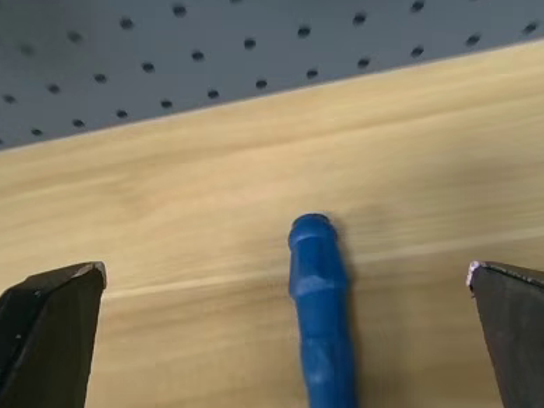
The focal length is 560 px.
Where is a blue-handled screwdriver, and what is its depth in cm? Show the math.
Pixel: (318, 278)
Opposite edges: (304, 374), (354, 368)
Size in pixels = √((354 − 304)² + (374 − 368)²) = 50 px
Actual size ≈ 1.7 cm
Depth = focal length × actual size / size in pixels = 560 × 1.7 / 50 = 19.0 cm
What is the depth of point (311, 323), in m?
0.189
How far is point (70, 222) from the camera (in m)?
0.261
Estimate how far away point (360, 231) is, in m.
0.218
